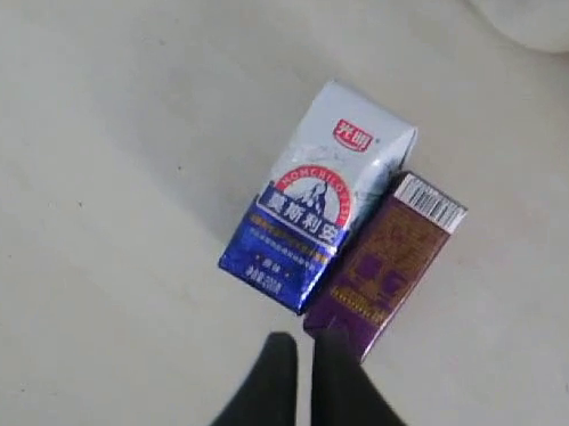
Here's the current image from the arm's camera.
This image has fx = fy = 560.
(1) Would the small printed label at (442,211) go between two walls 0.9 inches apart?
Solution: yes
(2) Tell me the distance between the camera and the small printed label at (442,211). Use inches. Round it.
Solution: 10 inches
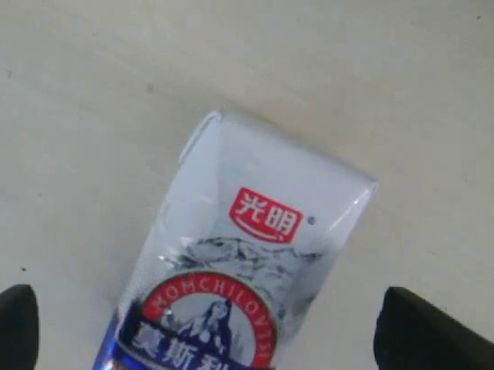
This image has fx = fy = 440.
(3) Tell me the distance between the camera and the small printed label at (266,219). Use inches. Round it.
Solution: 4 inches
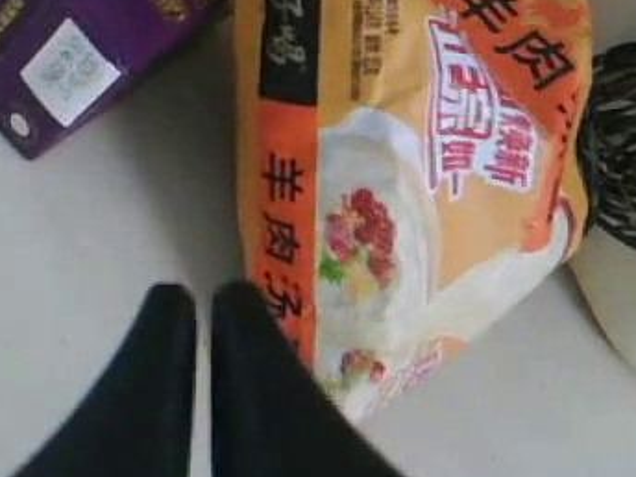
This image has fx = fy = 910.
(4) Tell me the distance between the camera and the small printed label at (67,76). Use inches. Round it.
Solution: 8 inches
